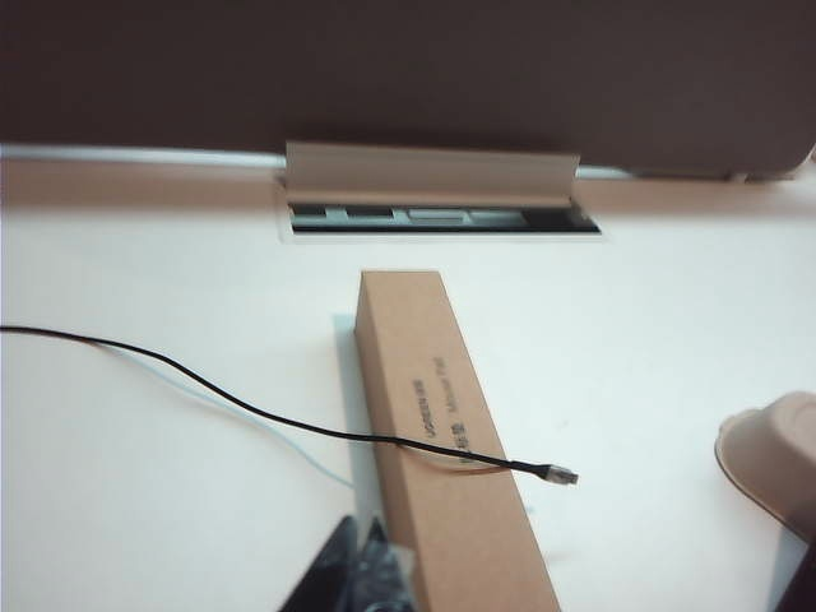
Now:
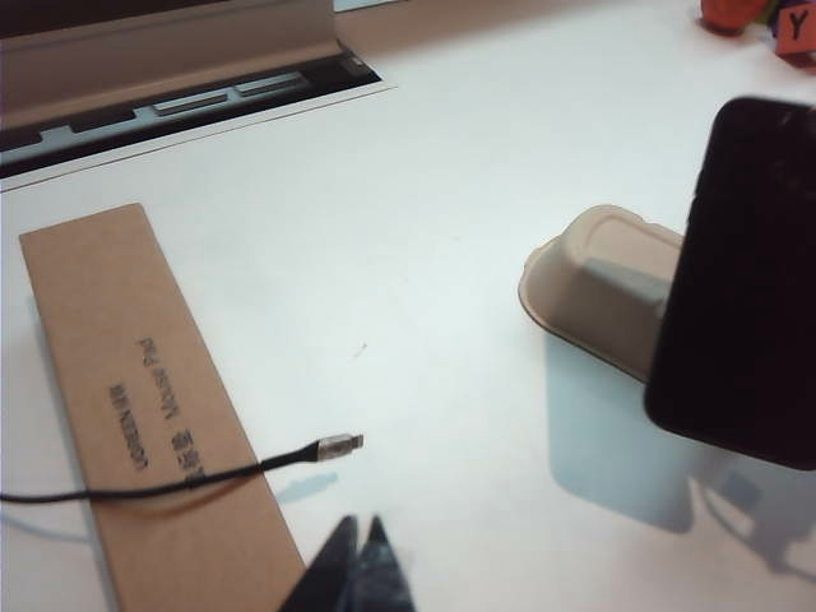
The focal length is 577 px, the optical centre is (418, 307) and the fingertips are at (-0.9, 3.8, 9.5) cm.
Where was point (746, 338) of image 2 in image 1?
out of view
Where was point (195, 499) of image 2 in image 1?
[465, 468]
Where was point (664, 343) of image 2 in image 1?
out of view
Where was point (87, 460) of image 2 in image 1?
[395, 420]
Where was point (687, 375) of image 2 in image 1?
out of view
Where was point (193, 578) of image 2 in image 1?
[460, 517]
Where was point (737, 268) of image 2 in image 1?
out of view
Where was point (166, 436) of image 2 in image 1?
[448, 423]
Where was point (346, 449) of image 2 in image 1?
[566, 480]
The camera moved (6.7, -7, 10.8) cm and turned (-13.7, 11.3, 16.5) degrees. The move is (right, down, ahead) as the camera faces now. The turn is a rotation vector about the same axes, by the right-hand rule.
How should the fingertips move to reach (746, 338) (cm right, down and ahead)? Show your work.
Same point in image 1: out of view, so can't triangulate
Depth by eye ≈ 26.2 cm
Right of the camera ≈ 14.7 cm
Down from the camera ≈ 1.4 cm
From the fingertips = (right, down, depth) - fingertips = (14.7, 1.4, 26.2) - (-0.9, 3.8, 9.5) = (15.6, -2.4, 16.7) cm
Between the fingers? no
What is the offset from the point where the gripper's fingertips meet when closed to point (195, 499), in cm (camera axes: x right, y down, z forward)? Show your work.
Same point in image 1: (465, 468)
Lens distortion: small
Corrected for the turn = (465, 468) rotated by (13.7, -11.3, -16.5) degrees = (375, 324)
Parallax in x = 375 - 195 = 180 px
Pixels from centre = 375 - 418 = -43 px
Depth = (focal length · move right - pixels from centre · move ahead) / parallax = (577 · 6.7 - (-43) · 10.8) / 180 = (3865.9 - (-464.4)) / 180 = 4330.3 / 180 = 24.1 cm
Right of the camera ≈ -9.2 cm
Down from the camera ≈ 7.9 cm
From the fingertips = (right, down, depth) - fingertips = (-9.2, 7.9, 24.1) - (-0.9, 3.8, 9.5) = (-8.3, 4.1, 14.6) cm
Between the fingers? no
